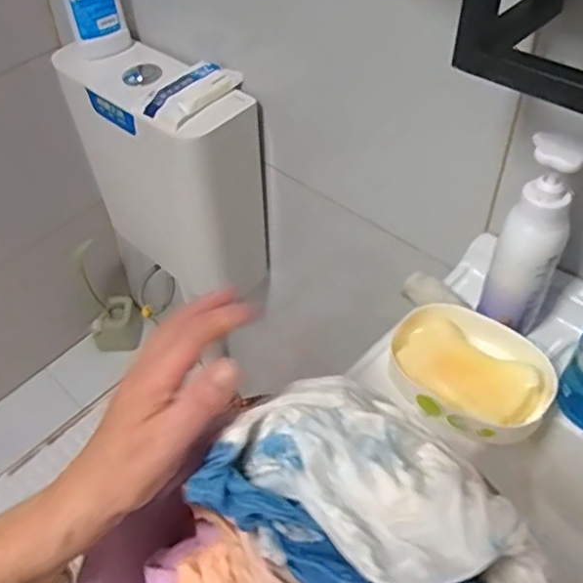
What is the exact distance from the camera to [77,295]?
5.349 feet

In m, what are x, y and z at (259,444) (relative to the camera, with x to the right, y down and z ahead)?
(-0.019, 0.085, 0.374)

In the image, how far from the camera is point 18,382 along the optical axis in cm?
167.3

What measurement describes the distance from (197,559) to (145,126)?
0.61 metres

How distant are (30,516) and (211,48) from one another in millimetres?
812

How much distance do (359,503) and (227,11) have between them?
0.81 metres

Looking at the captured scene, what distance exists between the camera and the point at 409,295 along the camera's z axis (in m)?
0.69

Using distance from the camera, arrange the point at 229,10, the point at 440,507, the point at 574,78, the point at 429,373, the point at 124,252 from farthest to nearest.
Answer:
1. the point at 124,252
2. the point at 229,10
3. the point at 429,373
4. the point at 574,78
5. the point at 440,507

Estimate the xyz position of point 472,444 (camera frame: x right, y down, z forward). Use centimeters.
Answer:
(14.9, 12.6, 57.4)

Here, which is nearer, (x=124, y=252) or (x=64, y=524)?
(x=64, y=524)

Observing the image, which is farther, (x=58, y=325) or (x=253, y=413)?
(x=58, y=325)

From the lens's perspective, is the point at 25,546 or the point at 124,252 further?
the point at 124,252

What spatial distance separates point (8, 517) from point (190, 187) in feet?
2.04

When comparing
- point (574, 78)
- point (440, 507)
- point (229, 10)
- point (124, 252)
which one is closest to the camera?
point (440, 507)

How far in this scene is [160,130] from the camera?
33.04 inches

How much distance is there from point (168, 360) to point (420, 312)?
33.3 cm

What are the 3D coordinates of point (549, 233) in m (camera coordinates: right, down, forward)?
(0.214, -0.050, 0.562)

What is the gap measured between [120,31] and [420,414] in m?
0.72

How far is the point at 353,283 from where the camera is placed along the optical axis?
1823mm

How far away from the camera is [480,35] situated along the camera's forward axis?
0.45 metres

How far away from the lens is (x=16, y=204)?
1.44 metres

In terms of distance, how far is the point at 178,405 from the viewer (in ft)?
1.14

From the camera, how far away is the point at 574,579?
63.7cm
